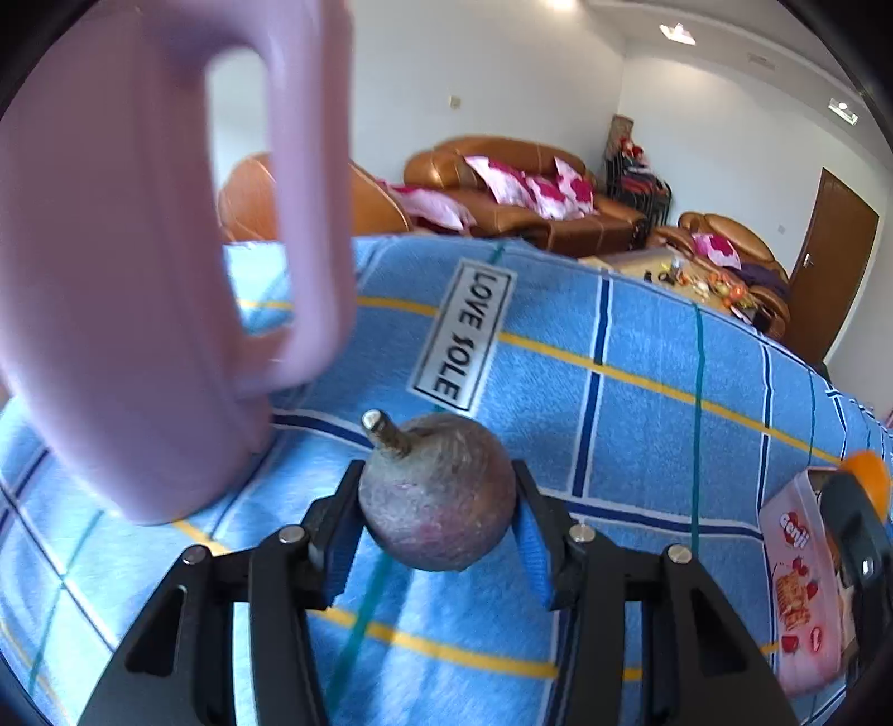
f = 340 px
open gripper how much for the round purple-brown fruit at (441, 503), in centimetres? 4.5
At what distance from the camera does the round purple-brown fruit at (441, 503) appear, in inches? 3.2
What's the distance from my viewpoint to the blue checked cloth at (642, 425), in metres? 0.164
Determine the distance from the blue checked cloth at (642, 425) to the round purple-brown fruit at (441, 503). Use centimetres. 14.0
